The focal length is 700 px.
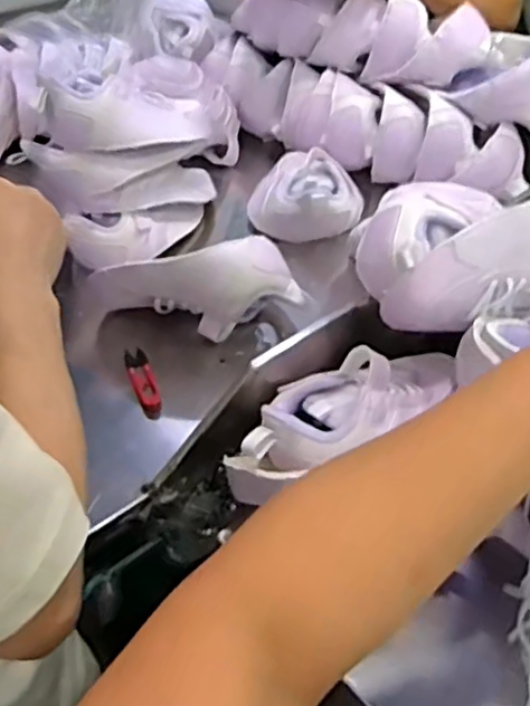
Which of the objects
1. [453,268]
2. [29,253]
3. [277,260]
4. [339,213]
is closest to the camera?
[29,253]

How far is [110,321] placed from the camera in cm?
83.0

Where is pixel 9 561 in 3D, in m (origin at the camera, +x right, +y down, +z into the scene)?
(-0.122, 0.098, 0.340)

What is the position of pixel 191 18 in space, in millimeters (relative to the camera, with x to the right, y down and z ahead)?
(-123, -564, 1131)

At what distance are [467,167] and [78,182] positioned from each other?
0.500 m

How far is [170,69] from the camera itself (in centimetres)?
98.2

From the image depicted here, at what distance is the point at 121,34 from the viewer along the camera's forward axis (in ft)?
4.254

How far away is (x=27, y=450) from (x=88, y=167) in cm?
52.4

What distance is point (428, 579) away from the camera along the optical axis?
1.096ft

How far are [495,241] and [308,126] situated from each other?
537mm

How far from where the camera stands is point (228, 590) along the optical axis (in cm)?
30.9

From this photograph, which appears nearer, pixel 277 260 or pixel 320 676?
pixel 320 676

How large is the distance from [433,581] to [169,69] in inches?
33.61

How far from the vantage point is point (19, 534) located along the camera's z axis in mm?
343

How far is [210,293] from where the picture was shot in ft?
2.366

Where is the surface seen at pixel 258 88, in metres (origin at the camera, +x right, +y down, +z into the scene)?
(-0.010, -0.430, 1.102)

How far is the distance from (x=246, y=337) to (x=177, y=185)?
9.76 inches

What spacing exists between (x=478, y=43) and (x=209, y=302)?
0.541 m

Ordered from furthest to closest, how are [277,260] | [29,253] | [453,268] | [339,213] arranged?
[339,213]
[277,260]
[453,268]
[29,253]

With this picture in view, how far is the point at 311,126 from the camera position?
40.79 inches

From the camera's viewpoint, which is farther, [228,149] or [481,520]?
[228,149]

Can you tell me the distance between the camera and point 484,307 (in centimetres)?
62.6

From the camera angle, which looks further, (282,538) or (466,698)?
(466,698)
